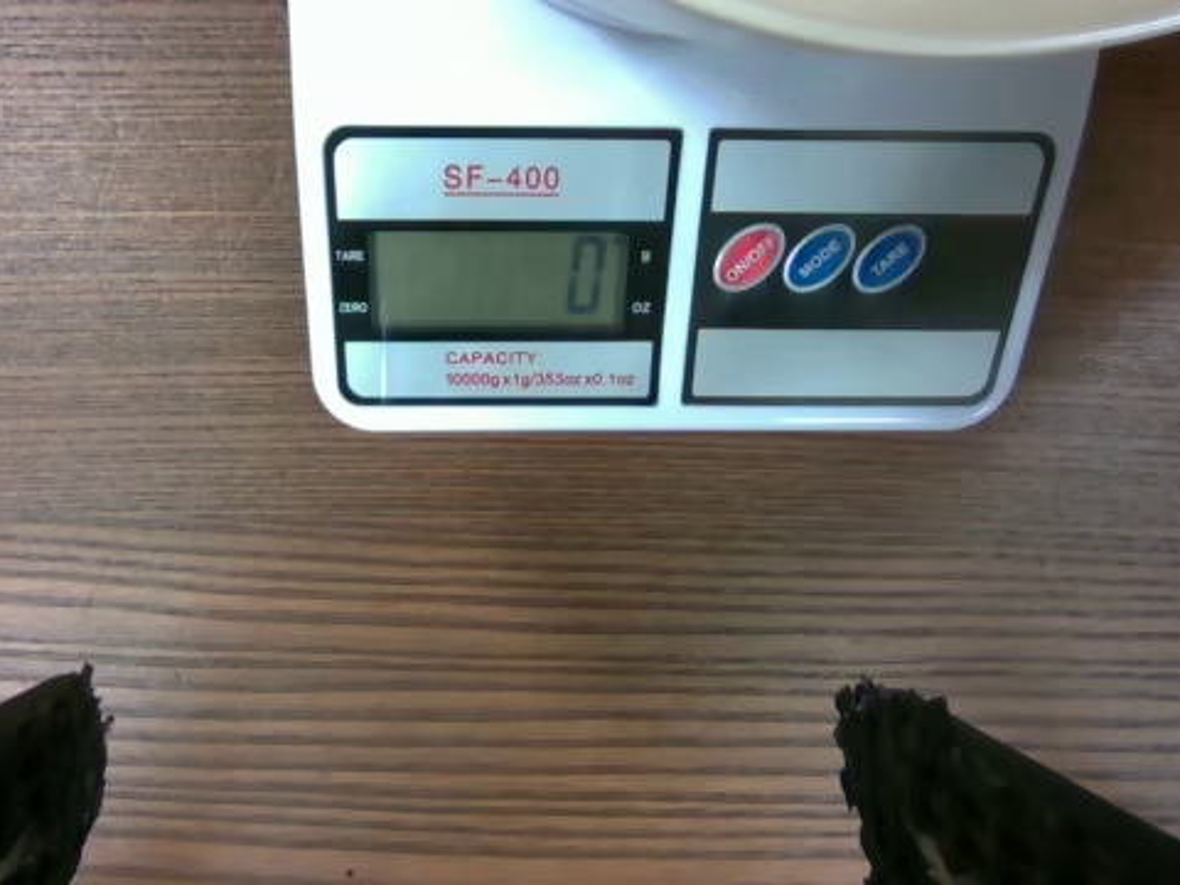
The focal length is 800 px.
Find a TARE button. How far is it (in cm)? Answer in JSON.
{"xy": [891, 259], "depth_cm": 16.1}
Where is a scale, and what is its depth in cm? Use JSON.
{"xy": [655, 232], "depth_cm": 15.8}
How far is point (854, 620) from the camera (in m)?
0.205
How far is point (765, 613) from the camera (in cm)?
20.4
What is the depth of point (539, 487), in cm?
19.4
